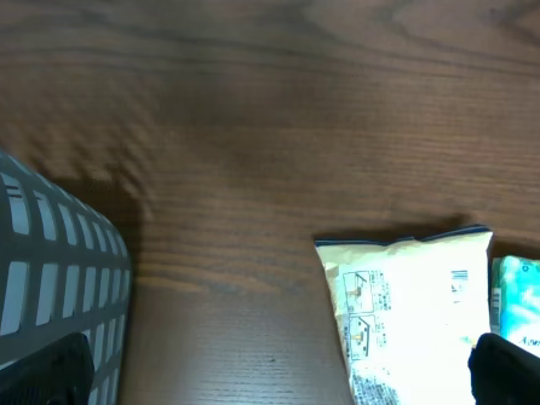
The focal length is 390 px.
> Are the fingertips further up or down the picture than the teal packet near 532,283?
down
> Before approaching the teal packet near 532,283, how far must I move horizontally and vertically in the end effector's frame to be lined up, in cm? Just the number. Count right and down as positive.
[19.4, 10.3]
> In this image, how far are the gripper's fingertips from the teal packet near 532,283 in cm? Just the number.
28.1
